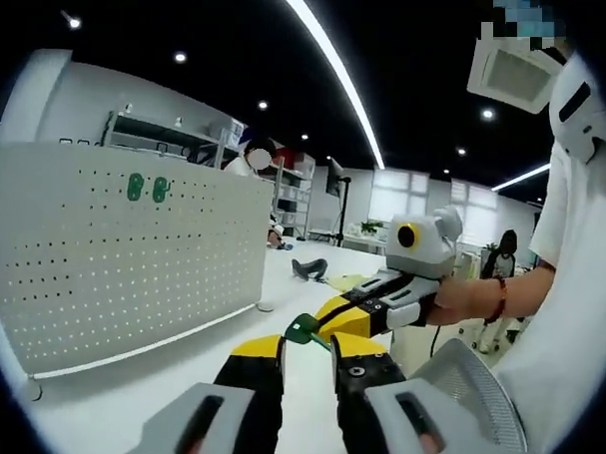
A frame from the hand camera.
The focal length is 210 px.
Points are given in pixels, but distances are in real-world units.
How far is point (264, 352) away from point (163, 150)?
3094 millimetres.
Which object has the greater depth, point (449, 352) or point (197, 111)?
Point (197, 111).
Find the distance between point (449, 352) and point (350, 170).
6196 millimetres.
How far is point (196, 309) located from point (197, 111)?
3302 millimetres.
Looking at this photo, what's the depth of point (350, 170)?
5994 millimetres.
